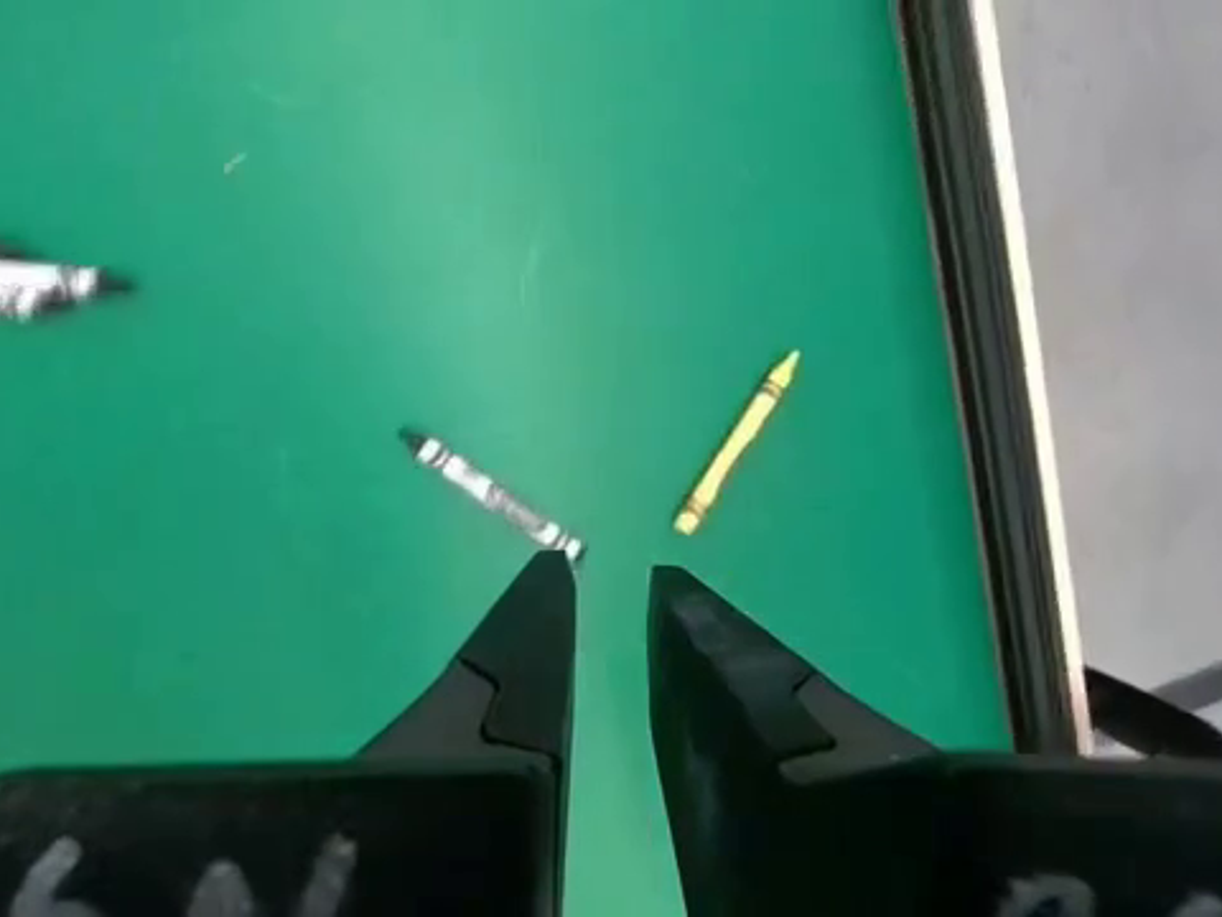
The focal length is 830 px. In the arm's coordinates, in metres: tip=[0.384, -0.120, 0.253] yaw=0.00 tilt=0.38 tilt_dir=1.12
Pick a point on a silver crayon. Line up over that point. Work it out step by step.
Silver crayon: pixel (495, 495)
Where the gripper would land: (460, 499)
Error right in the image ≈ 0.014 m
Error up in the image ≈ 0.002 m
Image right, in the arm's axes = (cos(yaw), sin(yaw)) = (cos(0.00), sin(0.00)) = (1.000, 0.000)
Image up, in the arm's axes = (-sin(yaw), cos(yaw)) = (0.000, 1.000)
Move = error right * image right + error up * image up = 0.014 * (1.000, 0.000) + 0.002 * (0.000, 1.000) = (0.014, 0.002) m
New position = tip + move = (0.384, -0.120) + (0.014, 0.002) = (0.398, -0.118) m
Length of the move = sqrt(0.014^2 + 0.002^2) = 0.014 m
Lined up already (within 0.02 m)? 0.014 < 0.02, so yes
